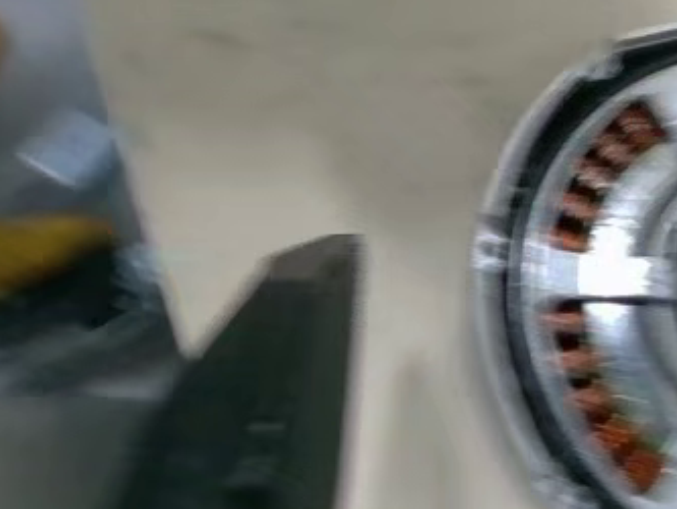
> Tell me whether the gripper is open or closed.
Can't tell; only one finger is clearly visible.
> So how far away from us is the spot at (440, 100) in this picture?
I'd estimate 14.7 cm.
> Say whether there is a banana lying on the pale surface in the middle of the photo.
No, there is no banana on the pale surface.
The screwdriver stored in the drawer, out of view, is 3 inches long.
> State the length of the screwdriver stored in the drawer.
3 inches
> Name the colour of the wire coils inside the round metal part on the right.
The wire coils are a copper orange-brown.
